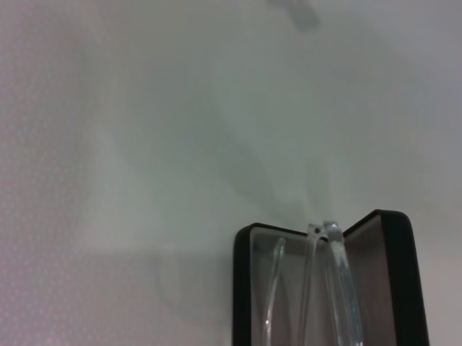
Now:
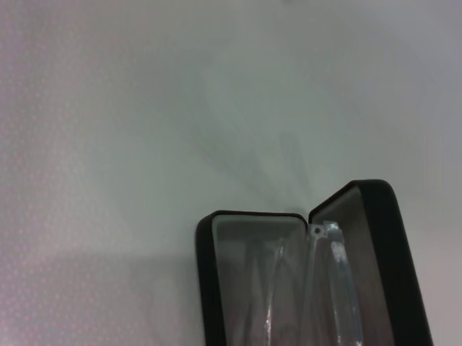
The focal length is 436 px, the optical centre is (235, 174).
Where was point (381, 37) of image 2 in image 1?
[393, 62]
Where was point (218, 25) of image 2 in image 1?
[241, 60]
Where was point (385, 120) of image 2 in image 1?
[396, 142]
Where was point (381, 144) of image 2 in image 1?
[392, 165]
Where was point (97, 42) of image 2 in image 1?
[136, 82]
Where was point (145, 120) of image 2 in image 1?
[177, 151]
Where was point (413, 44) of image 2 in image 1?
[425, 67]
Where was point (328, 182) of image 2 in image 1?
[341, 202]
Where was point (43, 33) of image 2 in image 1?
[90, 77]
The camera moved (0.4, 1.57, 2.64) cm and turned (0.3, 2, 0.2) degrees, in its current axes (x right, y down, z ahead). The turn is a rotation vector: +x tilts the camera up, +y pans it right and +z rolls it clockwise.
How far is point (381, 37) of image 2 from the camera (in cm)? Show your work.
Match in image 1: (393, 62)
Lens distortion: small
Without the rotation = (393, 62) rotated by (-0.3, -2, -0.2) degrees = (375, 65)
Parallax in y = 65 - 37 = 28 px
Pixels from centre = 65 - 174 = -109 px
Depth = (focal length * move down - pixels from centre * move ahead) / parallax = (436 * 1.57 - (-109) * 2.64) / 28 = (684.52 - (-287.76)) / 28 = 972.28 / 28 = 34.7 cm
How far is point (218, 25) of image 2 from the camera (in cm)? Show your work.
Match in image 1: (241, 60)
Lens distortion: small
Without the rotation = (241, 60) rotated by (-0.3, -2, -0.2) degrees = (225, 62)
Parallax in y = 62 - 25 = 37 px
Pixels from centre = 62 - 174 = -112 px
Depth = (focal length * move down - pixels from centre * move ahead) / parallax = (436 * 1.57 - (-112) * 2.64) / 37 = (684.52 - (-295.68)) / 37 = 980.2 / 37 = 26.5 cm
